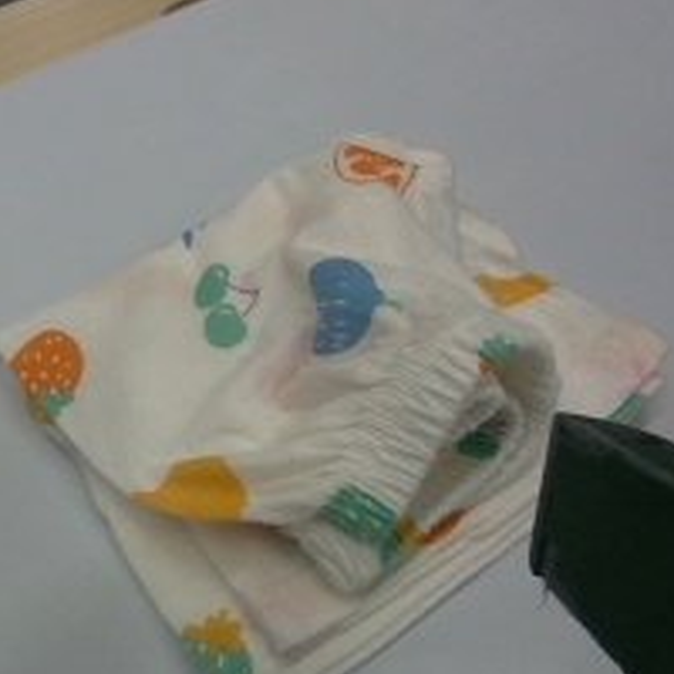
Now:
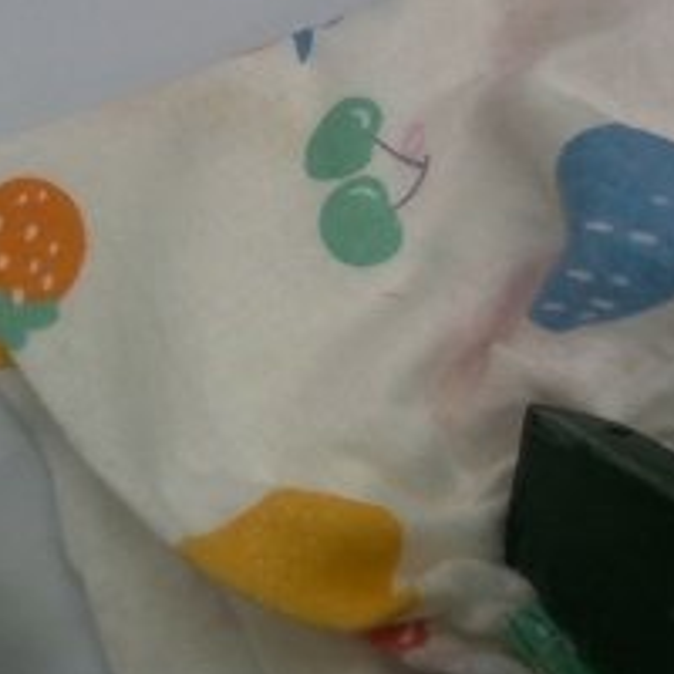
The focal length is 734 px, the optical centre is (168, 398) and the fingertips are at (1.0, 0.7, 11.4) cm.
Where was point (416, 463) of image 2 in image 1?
[265, 428]
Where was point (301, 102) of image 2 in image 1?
[189, 270]
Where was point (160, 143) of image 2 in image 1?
[115, 302]
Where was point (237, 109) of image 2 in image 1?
[156, 279]
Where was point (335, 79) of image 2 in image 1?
[205, 255]
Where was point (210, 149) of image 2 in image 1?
[143, 302]
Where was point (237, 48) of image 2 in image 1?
[153, 246]
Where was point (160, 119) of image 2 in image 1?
[114, 290]
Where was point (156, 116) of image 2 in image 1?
[112, 289]
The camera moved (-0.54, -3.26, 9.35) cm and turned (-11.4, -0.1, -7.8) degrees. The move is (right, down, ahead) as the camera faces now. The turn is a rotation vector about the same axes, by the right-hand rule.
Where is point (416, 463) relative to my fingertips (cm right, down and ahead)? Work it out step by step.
In image 1: (265, 428)
Lens distortion: small
Without the rotation = (265, 428) rotated by (11.4, 0.1, 7.8) degrees = (272, 295)
Parallax in y = 295 − 463 = -168 px
Pixels from centre = 295 − 398 = -103 px
Depth = (focal length × move down − pixels from centre × move ahead) ÷ parallax = (734 × (-3.26) − (-103) × 9.35) ÷ (-168) = (-2392.84 − (-963.05)) ÷ (-168) = -1429.79 ÷ (-168) = 8.5 cm
Right of the camera = (x − centre x) × depth ÷ focal length = (416 − 168) × 8.5 ÷ 734 = 2.9 cm
Down from the camera = (y − centre y) × depth ÷ focal length = (463 − 398) × 8.5 ÷ 734 = 0.8 cm
From the fingertips = (right, down, depth) − fingertips = (2.9, 0.8, 8.5) − (1.0, 0.7, 11.4) = (1.9, 0.1, -2.9) cm
Between the fingers? maybe
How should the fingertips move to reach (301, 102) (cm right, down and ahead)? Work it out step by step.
In image 1: (189, 270)
Lens distortion: small
Without the rotation = (189, 270) rotated by (11.4, 0.1, 7.8) degrees = (220, 117)
Parallax in x = 220 − 301 = -81 px
Pixels from centre = 220 − 168 = 52 px
Depth = (focal length × move right − pixels from centre × move ahead) ÷ parallax = (734 × (-0.54) − 52 × 9.35) ÷ (-81) = (-396.36 − 486.2) ÷ (-81) = -882.56 ÷ (-81) = 10.9 cm
Right of the camera = (x − centre x) × depth ÷ focal length = (301 − 168) × 10.9 ÷ 734 = 2.0 cm
Down from the camera = (y − centre y) × depth ÷ focal length = (102 − 398) × 10.9 ÷ 734 = -4.4 cm
From the fingertips = (right, down, depth) − fingertips = (2.0, -4.4, 10.9) − (1.0, 0.7, 11.4) = (1.0, -5.1, -0.5) cm
Between the fingers? no
